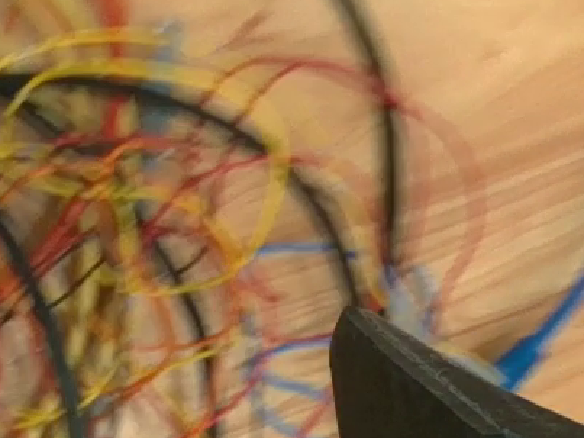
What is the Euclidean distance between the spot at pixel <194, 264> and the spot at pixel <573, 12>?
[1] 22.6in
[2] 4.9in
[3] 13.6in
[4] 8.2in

[4] 8.2in

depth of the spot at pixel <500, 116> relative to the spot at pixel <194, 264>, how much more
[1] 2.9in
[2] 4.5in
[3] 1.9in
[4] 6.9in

[1] 2.9in

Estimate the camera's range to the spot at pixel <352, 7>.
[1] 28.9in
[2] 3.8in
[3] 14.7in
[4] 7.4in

[3] 14.7in

